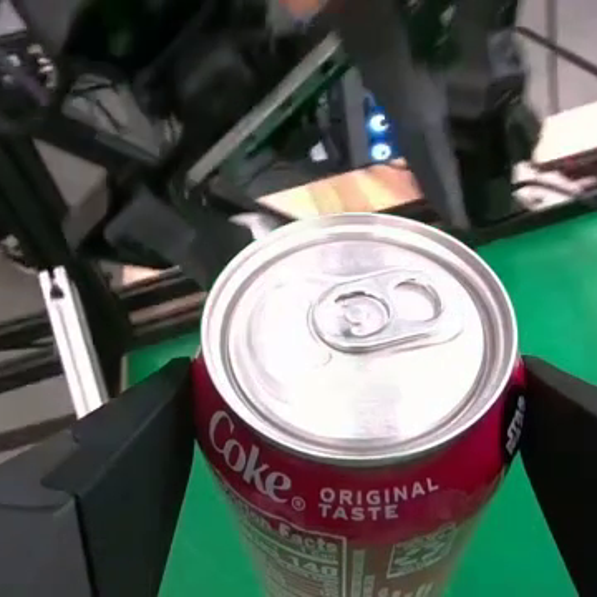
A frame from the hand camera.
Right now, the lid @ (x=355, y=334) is 2 centimetres from the gripper tips.
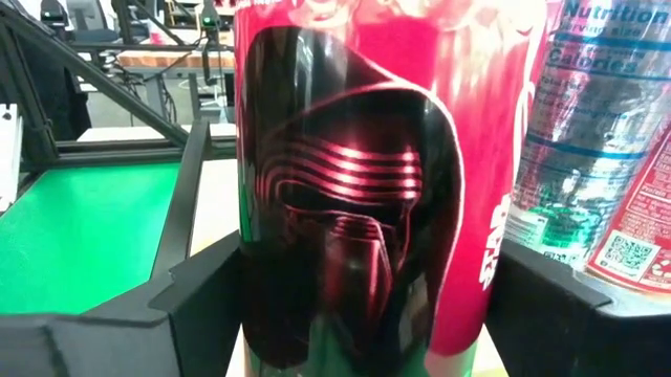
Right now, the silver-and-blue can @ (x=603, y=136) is 9 centimetres from the gripper tips.
